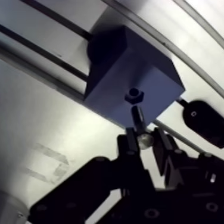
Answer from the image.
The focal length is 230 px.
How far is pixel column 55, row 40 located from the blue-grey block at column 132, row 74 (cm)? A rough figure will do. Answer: 11 centimetres
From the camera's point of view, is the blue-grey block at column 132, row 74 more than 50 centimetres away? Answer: No
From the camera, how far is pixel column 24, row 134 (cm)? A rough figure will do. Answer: 34 centimetres
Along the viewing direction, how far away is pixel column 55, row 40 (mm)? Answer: 261 millimetres
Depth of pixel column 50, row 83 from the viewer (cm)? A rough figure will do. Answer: 29 centimetres
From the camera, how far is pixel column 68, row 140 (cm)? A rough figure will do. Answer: 35 centimetres
